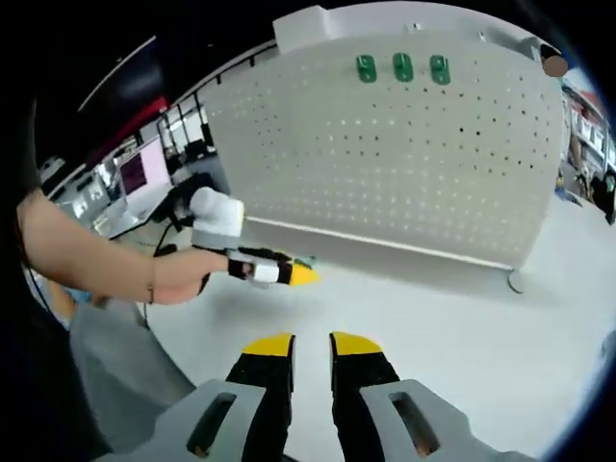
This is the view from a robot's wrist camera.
Along the camera's depth axis, how much farther is pixel (176, 111) than pixel (409, 166)? I need it in centimeters.
373.1

Along the camera's depth axis, how much farther is pixel (281, 138) than pixel (408, 131)? I need it in centimeters.
11.0

Guess how far pixel (235, 203) is from the lens. I need it in centimeters.
23.9

